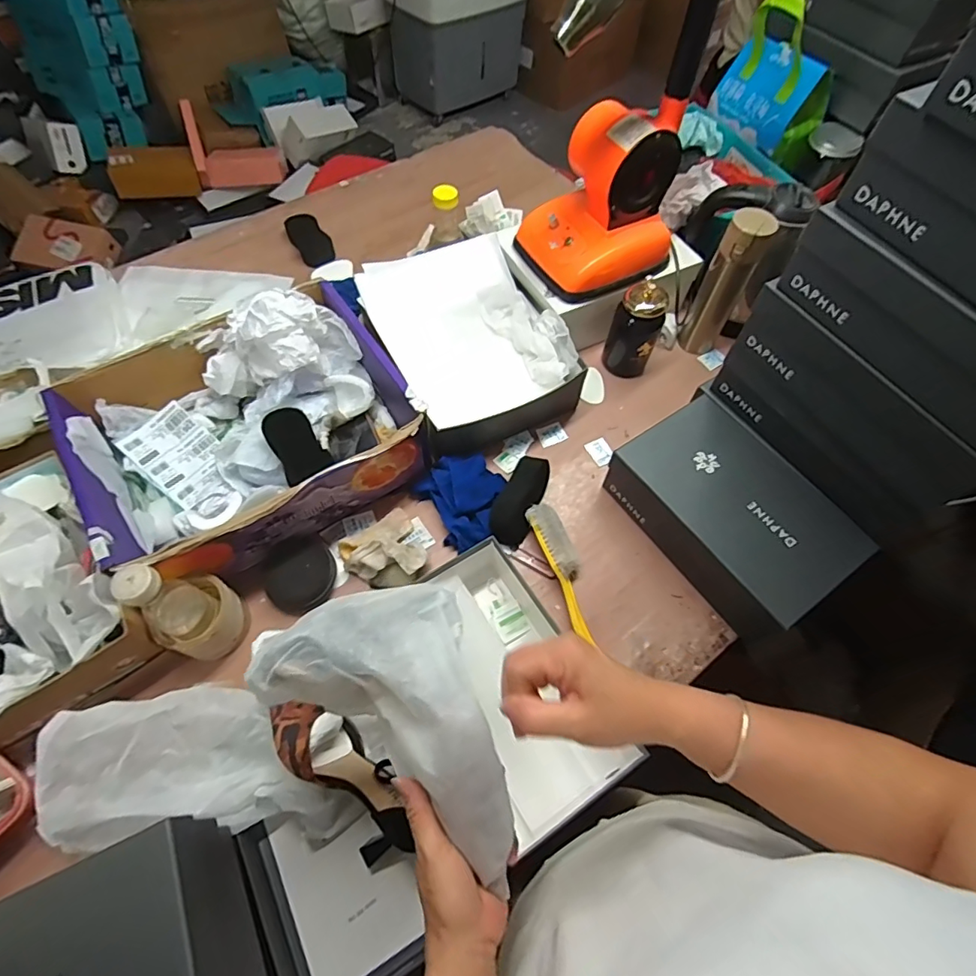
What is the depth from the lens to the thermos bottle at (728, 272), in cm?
84.9
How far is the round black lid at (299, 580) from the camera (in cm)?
69.1
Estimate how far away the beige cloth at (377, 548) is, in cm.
71.5
